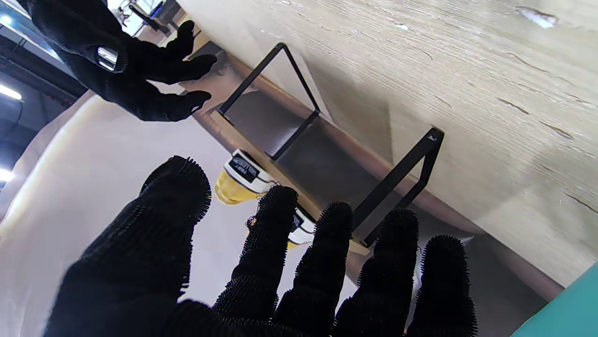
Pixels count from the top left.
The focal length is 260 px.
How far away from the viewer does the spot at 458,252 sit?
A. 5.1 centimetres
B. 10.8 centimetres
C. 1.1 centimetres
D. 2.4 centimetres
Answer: B.
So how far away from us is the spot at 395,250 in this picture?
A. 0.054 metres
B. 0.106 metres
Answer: B.
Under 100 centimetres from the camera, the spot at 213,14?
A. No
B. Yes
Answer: B.
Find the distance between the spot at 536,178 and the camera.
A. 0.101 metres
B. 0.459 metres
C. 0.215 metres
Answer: C.
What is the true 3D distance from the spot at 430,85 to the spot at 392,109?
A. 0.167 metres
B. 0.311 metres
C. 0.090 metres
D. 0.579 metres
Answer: C.
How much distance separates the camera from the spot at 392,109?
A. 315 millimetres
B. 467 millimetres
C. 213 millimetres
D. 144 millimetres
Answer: A.
